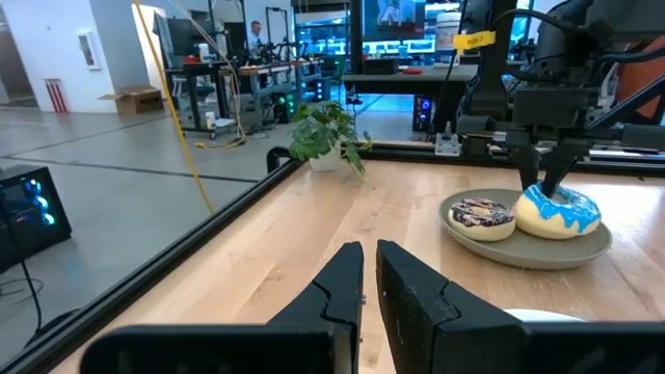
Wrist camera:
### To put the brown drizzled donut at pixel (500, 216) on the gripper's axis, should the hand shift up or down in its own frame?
down

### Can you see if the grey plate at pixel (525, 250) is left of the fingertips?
no

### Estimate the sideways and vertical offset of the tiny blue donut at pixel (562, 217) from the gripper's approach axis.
right: 0.226 m and down: 0.090 m

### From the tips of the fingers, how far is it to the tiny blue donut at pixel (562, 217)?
0.329 m

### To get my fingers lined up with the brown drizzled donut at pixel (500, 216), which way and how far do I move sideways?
right: 0.190 m

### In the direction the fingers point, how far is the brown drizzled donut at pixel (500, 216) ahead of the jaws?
0.277 m

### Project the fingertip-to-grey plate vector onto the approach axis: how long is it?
0.241 m

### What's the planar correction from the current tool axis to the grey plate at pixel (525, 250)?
right: 0.207 m and down: 0.141 m

